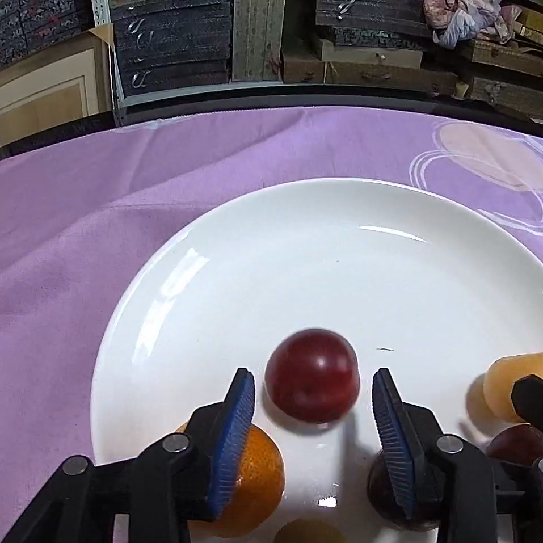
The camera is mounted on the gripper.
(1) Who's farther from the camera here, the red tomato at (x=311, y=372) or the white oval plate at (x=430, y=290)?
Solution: The white oval plate
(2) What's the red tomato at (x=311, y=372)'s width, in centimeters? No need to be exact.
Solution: 4 cm
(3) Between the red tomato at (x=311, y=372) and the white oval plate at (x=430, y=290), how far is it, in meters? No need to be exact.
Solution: 0.11 m
